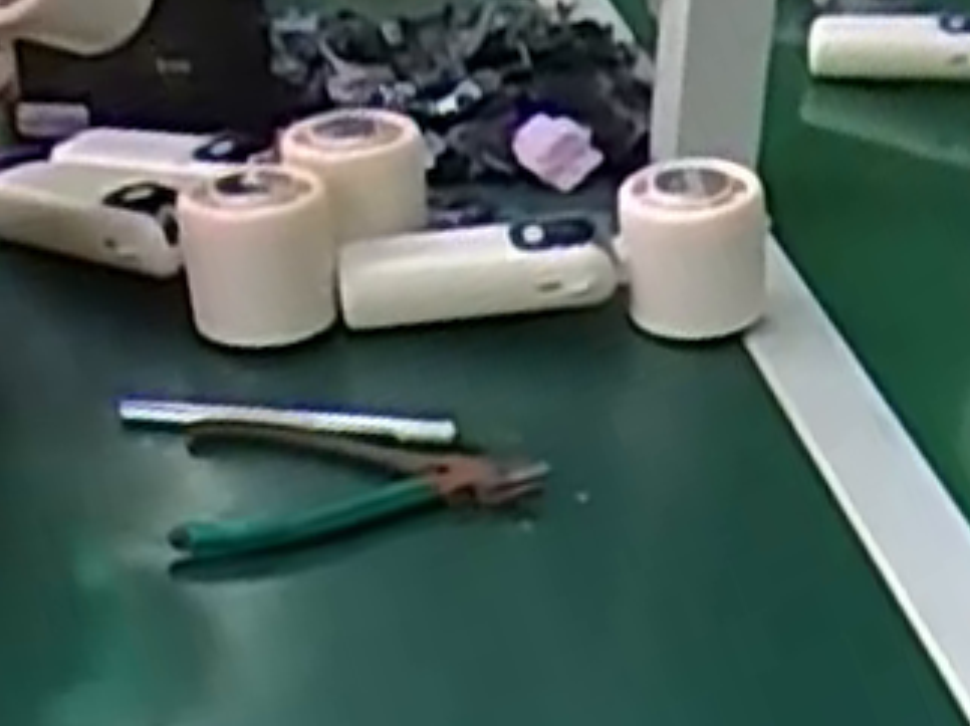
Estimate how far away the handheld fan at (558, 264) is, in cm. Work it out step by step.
Edge pixels: (341, 250), (767, 248)
Physical size ≈ 17.0 cm
Apparent size = √((767 − 341)² + (250 − 248)²) = 426 px
Focal length ≈ 2010 px
Distance = focal length × physical size / apparent size = 2010 × 17.0 / 426 = 80.2 cm
